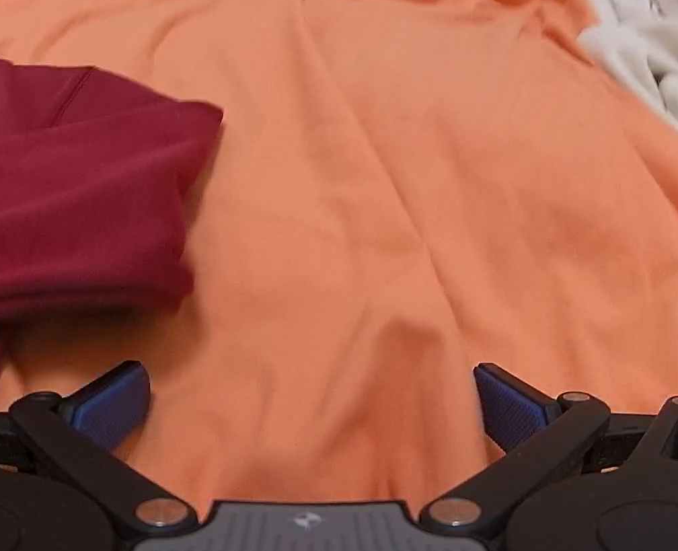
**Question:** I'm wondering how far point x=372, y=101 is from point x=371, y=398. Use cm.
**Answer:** 17.3 centimeters

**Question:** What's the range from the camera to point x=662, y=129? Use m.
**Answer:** 0.266 meters

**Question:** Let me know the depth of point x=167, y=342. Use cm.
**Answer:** 16.0 centimeters

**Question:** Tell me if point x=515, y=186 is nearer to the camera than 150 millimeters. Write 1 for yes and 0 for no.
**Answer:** 0

